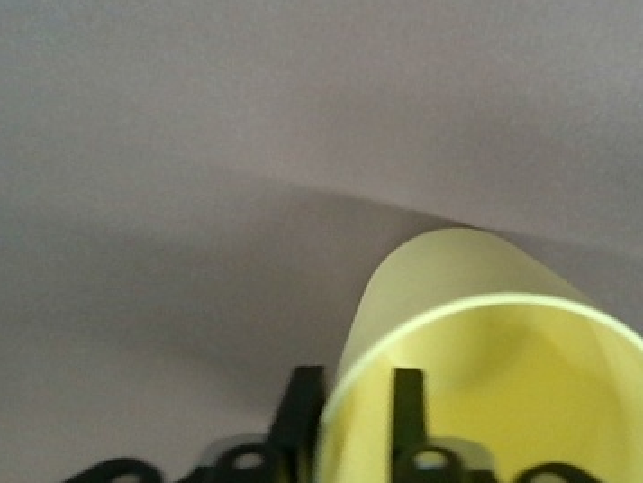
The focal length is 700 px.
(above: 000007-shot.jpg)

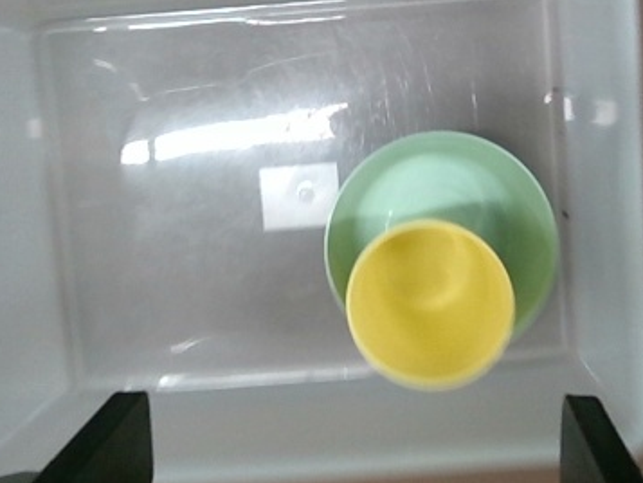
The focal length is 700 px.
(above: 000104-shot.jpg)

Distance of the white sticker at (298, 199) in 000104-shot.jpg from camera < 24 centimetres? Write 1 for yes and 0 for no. 0
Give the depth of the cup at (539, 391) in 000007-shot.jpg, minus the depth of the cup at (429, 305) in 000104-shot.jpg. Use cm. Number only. -16.1
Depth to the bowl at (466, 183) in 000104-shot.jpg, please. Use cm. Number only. 36.8
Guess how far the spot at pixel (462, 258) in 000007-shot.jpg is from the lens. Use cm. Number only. 16.6
